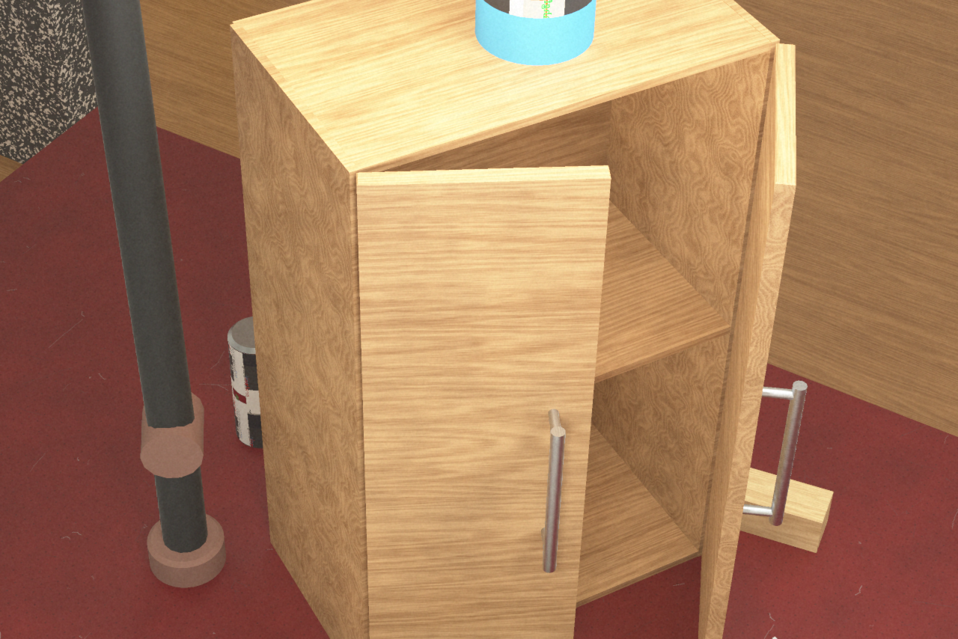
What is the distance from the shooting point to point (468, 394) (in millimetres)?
1409

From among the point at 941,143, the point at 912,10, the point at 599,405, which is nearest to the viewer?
the point at 599,405

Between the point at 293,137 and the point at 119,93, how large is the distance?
0.140 metres

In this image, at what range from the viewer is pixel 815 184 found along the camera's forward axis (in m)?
3.537

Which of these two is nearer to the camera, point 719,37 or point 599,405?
point 719,37

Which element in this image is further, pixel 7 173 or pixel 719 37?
pixel 7 173

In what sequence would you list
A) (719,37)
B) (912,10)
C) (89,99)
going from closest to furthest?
1. (719,37)
2. (89,99)
3. (912,10)

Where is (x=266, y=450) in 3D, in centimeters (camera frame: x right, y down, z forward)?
(-18.9, 11.6, 170.1)

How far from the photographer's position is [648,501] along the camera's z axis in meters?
1.829

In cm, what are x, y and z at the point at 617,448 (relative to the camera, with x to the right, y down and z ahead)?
(13.5, 12.6, 187.3)

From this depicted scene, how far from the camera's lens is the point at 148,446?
1.627 meters

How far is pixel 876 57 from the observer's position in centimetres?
385.7

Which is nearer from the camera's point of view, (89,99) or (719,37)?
(719,37)

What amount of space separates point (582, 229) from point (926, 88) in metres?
2.626

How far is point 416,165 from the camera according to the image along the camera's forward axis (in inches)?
62.63

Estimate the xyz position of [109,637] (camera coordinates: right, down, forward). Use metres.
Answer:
(-0.329, 0.283, 1.703)

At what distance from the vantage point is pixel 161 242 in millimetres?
1500

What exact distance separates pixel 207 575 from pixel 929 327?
5.986 feet

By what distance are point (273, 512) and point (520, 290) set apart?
49.6 cm

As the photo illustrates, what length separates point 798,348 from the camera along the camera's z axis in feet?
10.496

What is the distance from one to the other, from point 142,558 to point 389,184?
64.0 centimetres

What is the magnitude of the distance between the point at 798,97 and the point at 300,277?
2.451 m

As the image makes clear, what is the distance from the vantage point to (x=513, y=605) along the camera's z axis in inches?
61.91
